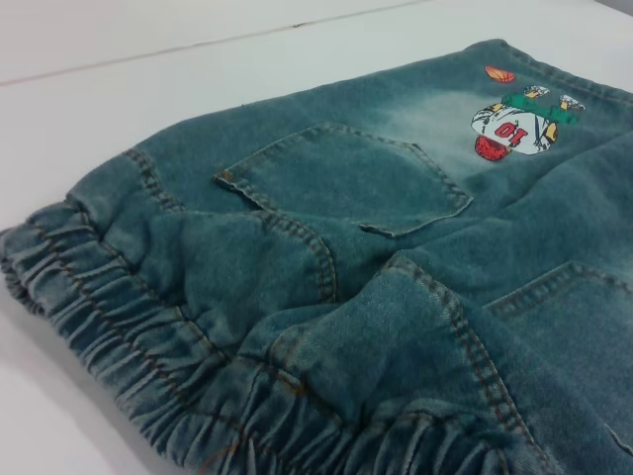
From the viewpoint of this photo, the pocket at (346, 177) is 37.1 cm away.
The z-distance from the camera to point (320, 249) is 30.3 cm.
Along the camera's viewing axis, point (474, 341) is 26.6 cm out.
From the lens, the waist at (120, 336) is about 25.9 cm away.
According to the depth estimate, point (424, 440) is 23.3 cm from the camera.
